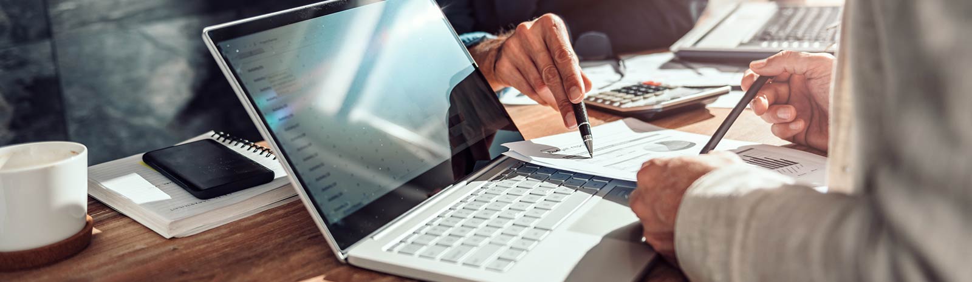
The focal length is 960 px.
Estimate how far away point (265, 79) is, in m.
0.838
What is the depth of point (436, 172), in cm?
92.4
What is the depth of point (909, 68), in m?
0.606
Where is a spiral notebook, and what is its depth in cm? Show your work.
Pixel: (181, 204)
Opposite edges: (92, 194), (291, 189)
Size in the image = √((291 - 92)² + (194 - 189)²) = 199 px
Real size ≈ 19.5 cm
Distance = focal length · real size / size in the image = 960 · 19.5 / 199 = 94.1 cm
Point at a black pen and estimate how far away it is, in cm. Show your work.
Pixel: (735, 113)
Opposite edges: (703, 153), (765, 77)
Size in the image = √((765 - 703)² + (153 - 77)²) = 98 px
Real size ≈ 11.0 cm
Distance = focal length · real size / size in the image = 960 · 11.0 / 98 = 107.8 cm
